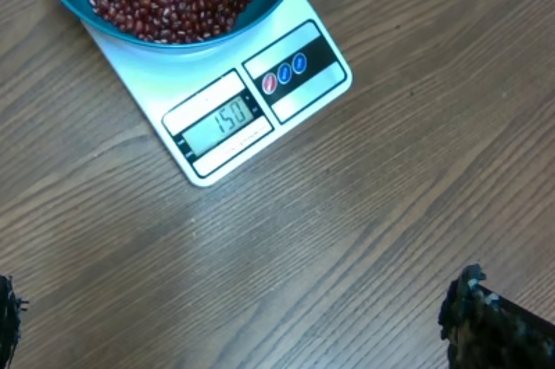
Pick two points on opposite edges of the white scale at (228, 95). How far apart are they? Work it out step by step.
Physical size ≈ 15.1 cm
Edge pixels: (143, 110), (307, 0)
Apparent size = √((307 - 143)² + (110 - 0)²) = 197 px
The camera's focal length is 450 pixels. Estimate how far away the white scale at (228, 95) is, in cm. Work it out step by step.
Distance from the camera = focal length · physical size / apparent size = 450 · 15.1 / 197 = 34.5 cm
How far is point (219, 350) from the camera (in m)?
0.332
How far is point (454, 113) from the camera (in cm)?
38.0
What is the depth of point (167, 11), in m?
0.300
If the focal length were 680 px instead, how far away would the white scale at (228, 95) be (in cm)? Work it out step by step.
Distance from the camera = focal length · physical size / apparent size = 680 · 15.1 / 197 = 52.1 cm
